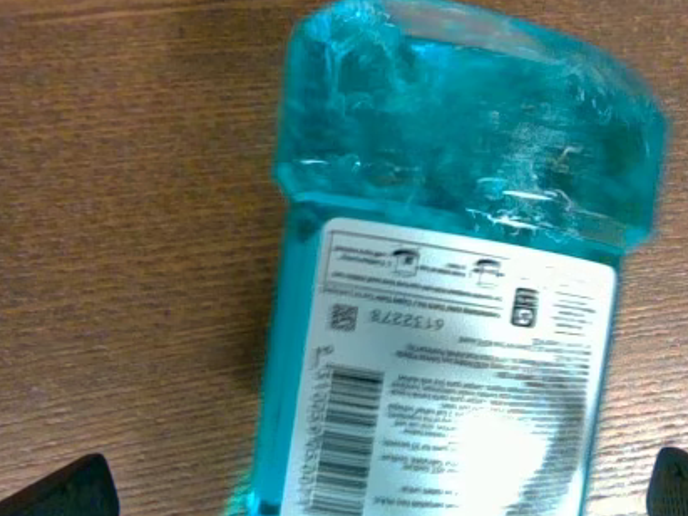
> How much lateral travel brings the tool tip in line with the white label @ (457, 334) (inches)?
right: 0.5 in
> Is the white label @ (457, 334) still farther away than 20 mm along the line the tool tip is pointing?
no
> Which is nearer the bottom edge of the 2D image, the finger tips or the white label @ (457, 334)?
the finger tips
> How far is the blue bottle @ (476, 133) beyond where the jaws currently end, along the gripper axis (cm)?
2.6 cm
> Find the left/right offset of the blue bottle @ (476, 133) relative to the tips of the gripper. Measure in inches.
right: 0.6 in
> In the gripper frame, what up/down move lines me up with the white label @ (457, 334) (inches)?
up: 1.0 in
